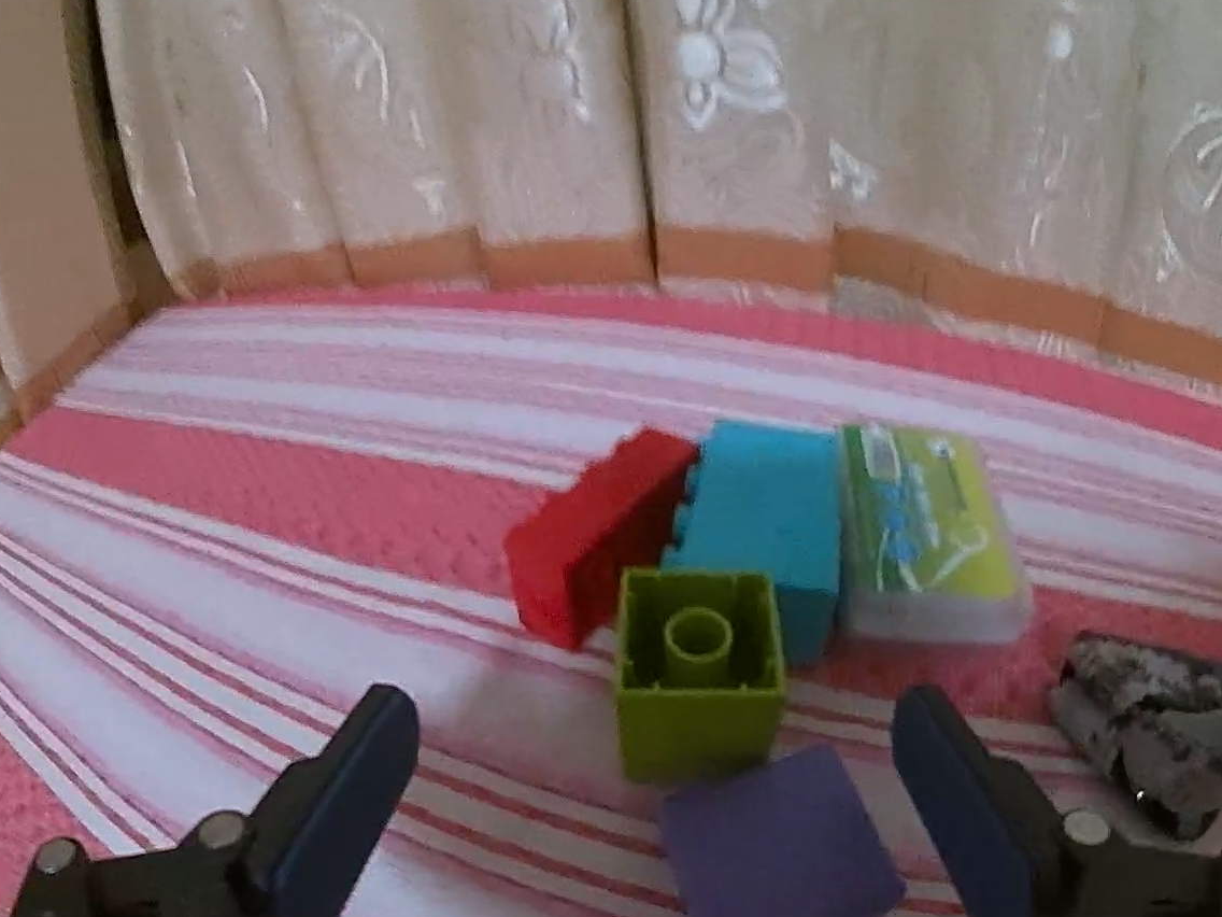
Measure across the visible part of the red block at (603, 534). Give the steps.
Physical span ≈ 6.7 cm
Endpoints: (517, 613), (697, 450)
Apparent span = √((697 - 517)² + (613 - 450)²) = 243 px
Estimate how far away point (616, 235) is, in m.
0.313
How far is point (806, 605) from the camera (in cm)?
15.1
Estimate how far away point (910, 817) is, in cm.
13.4
